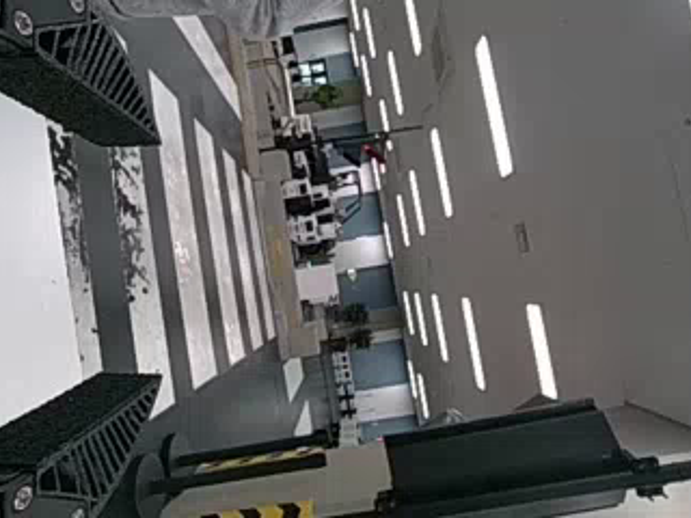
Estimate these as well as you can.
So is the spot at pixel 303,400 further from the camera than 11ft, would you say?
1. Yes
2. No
1
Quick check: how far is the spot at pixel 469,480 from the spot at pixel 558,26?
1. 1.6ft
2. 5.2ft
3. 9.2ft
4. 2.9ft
3
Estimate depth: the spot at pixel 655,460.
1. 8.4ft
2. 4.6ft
2
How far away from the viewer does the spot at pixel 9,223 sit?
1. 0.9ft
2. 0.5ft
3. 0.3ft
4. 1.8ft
4
